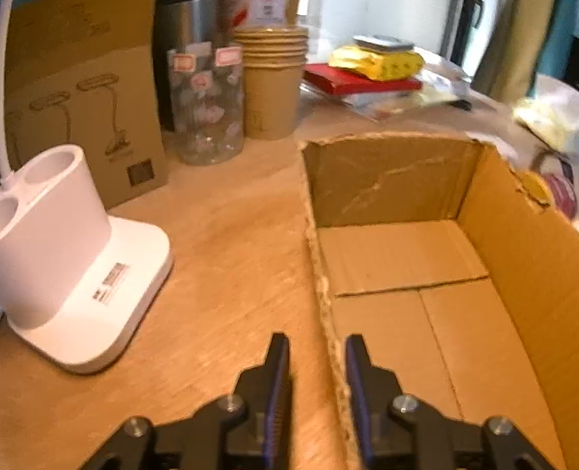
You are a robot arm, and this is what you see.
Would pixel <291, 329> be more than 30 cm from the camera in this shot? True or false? False
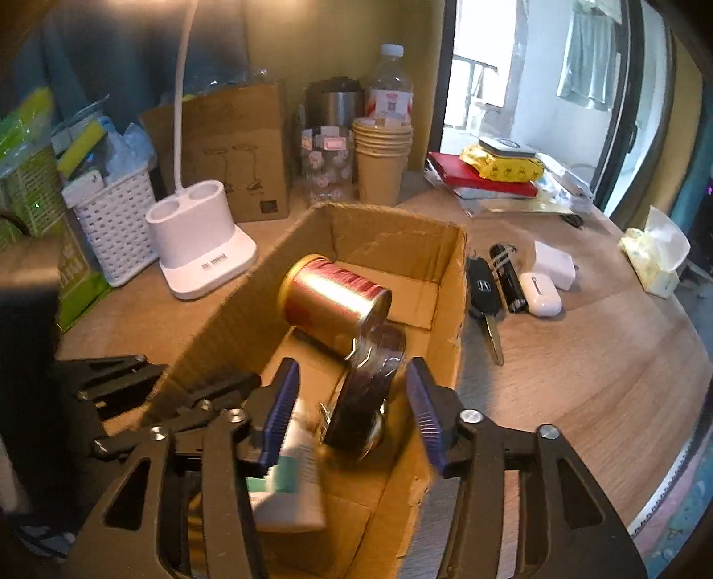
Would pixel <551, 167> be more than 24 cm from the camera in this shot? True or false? True
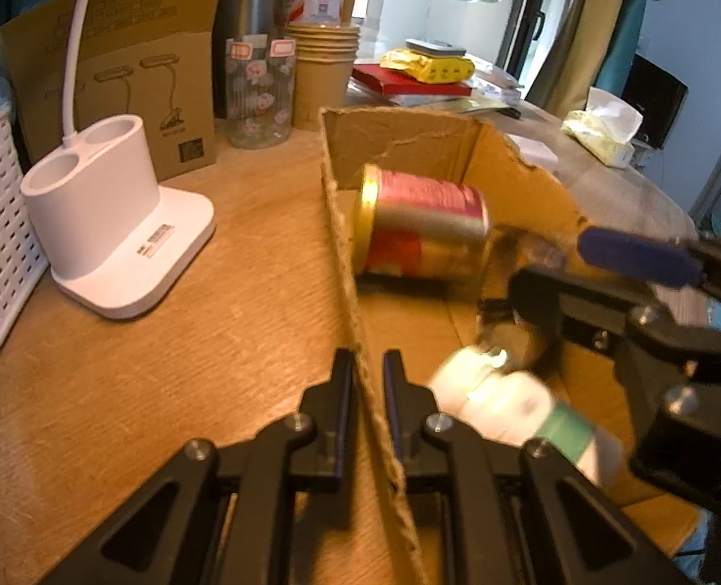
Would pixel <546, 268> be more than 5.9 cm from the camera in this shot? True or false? True
